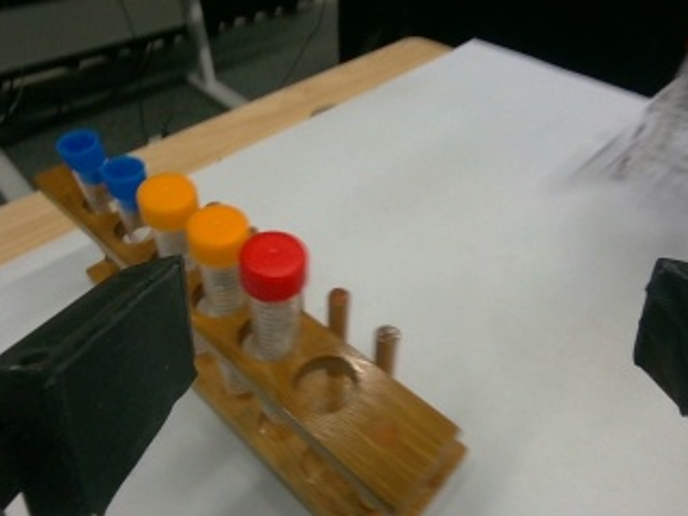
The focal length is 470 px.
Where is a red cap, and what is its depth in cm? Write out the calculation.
Location: (274, 252)
Edge pixels: (273, 233), (273, 299)
Apparent size = 299 - 233 = 66 px
True size ≈ 2.1 cm
Distance from the camera = focal length · true size / apparent size = 470 · 2.1 / 66 = 15.0 cm
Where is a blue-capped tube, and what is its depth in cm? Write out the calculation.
Location: (80, 147)
Edge pixels: (72, 131), (111, 209)
Apparent size = √((111 - 72)² + (209 - 131)²) = 87 px
True size ≈ 3.8 cm
Distance from the camera = focal length · true size / apparent size = 470 · 3.8 / 87 = 20.5 cm
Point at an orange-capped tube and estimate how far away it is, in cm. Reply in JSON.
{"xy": [168, 196], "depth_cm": 16.8}
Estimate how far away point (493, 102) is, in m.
0.50
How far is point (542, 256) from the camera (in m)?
0.33
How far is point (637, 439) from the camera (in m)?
0.24
